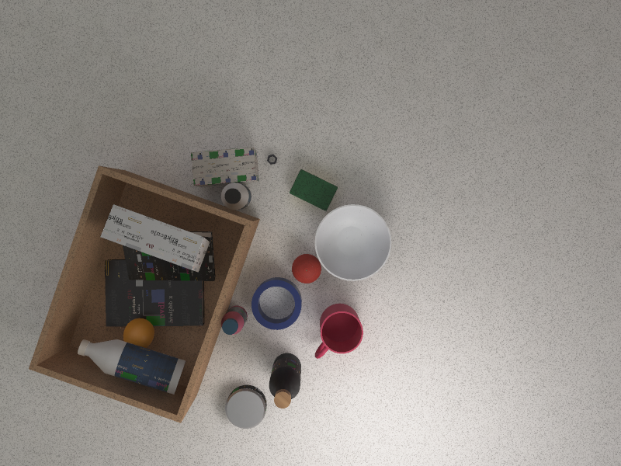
the box @ (155, 238) observed depth (meters) ... 1.16
proximity winner point (175, 262) vs point (411, 64) ... point (175, 262)
the bottle @ (234, 320) depth (from camera) (meters) ... 1.25
point (551, 1) depth estimate (meters) ... 1.34
depth at point (100, 380) (meters) ... 1.24
point (276, 377) depth value (meters) ... 1.22
